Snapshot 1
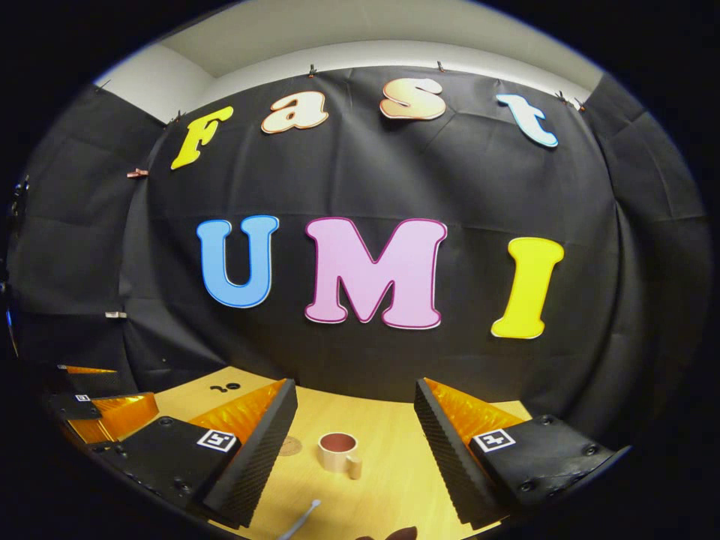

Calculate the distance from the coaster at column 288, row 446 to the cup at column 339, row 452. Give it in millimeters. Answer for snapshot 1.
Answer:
approximately 175 mm
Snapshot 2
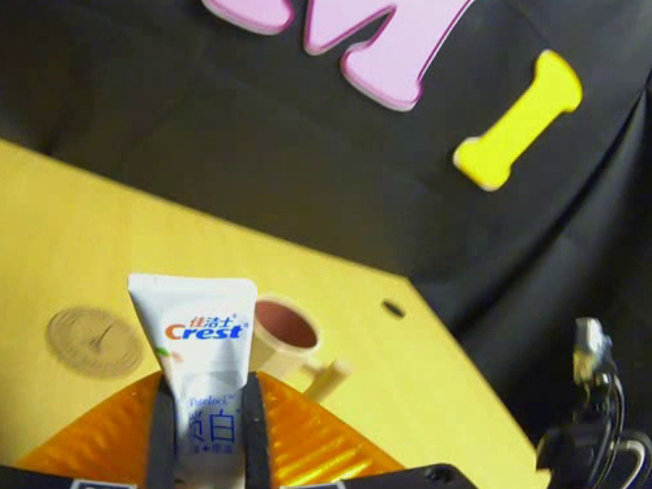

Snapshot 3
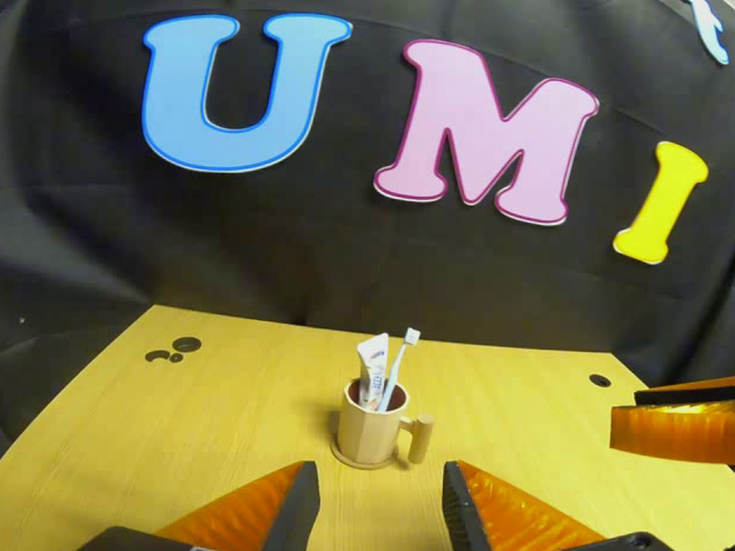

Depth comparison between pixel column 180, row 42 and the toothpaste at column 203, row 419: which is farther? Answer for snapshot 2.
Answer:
pixel column 180, row 42
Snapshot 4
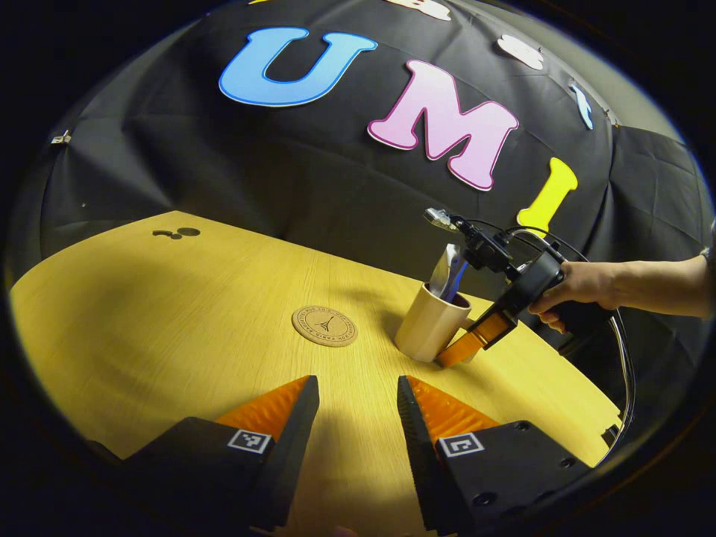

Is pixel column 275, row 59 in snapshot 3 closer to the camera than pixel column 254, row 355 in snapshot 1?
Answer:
yep
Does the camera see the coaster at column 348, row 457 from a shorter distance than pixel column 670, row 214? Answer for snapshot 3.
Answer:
yep
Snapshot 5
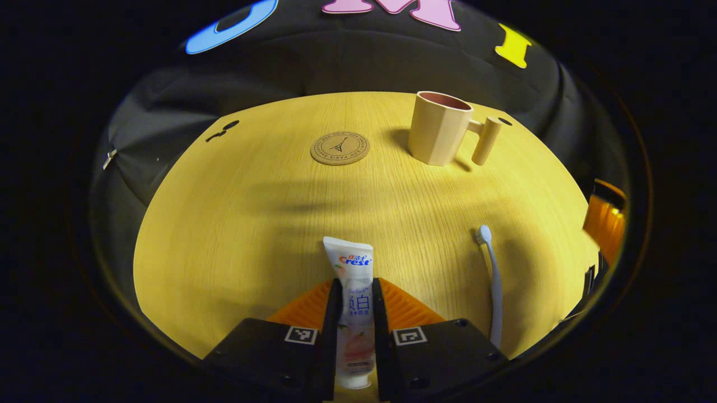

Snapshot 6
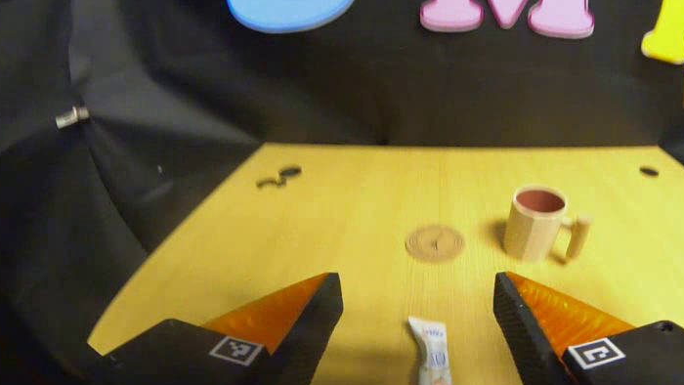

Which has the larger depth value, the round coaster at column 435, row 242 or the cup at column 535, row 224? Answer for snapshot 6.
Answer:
the round coaster
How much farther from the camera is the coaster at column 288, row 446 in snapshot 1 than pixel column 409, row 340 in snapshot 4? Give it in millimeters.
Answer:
102 mm
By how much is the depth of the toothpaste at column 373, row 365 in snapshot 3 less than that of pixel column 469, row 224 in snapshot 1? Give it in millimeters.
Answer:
149 mm
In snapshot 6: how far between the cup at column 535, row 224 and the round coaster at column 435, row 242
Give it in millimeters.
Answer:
approximately 163 mm
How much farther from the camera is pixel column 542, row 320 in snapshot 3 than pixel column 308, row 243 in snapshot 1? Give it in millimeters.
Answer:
115 mm
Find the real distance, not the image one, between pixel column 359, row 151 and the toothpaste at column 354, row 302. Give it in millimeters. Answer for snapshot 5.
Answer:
approximately 230 mm
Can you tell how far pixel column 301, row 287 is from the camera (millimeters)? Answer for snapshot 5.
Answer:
approximately 150 mm
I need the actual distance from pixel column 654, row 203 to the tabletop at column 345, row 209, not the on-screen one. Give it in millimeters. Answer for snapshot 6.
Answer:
approximately 640 mm
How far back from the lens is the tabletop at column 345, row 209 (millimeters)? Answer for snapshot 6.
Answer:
approximately 565 mm
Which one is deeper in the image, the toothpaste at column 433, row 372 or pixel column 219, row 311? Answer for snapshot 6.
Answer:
pixel column 219, row 311
